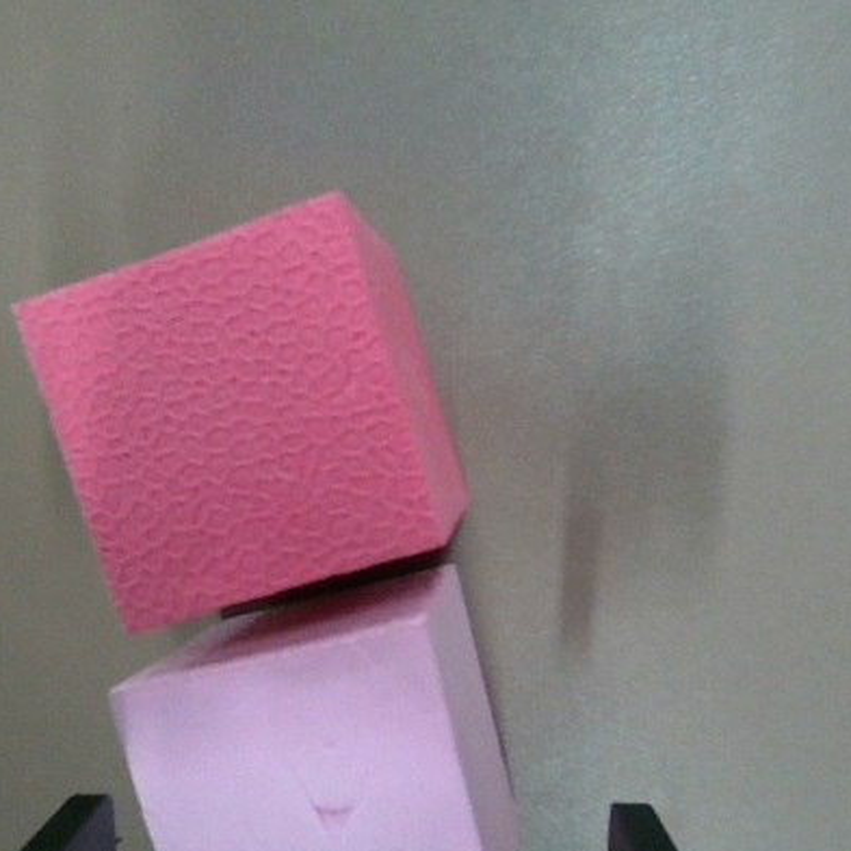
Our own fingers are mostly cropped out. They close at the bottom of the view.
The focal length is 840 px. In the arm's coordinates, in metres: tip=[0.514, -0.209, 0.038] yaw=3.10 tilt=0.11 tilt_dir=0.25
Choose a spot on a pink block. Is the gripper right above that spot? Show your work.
Pink block: at (239, 388)
Spot straight below the gripper: (363, 846)
Gap right in the image ≈ -0.015 m
Gap up in the image ≈ 0.088 m
Image right, in the arm's axes = (cos(yaw), sin(yaw)) = (cos(3.10), sin(3.10)) = (-0.999, 0.042)
Image up, in the arm's axes = (-sin(yaw), cos(yaw)) = (-0.042, -0.999)
Move = gap right * image right + gap up * image up = -0.015 * (-0.999, 0.042) + 0.088 * (-0.042, -0.999) = (0.011, -0.089) m
Goal = tip + move = (0.514, -0.209) + (0.011, -0.089) = (0.525, -0.298) m
Length of the move = sqrt(0.011^2 + (-0.089)^2) = 0.090 m
Lined up (within 0.02 m)? 0.090 >= 0.02, so no
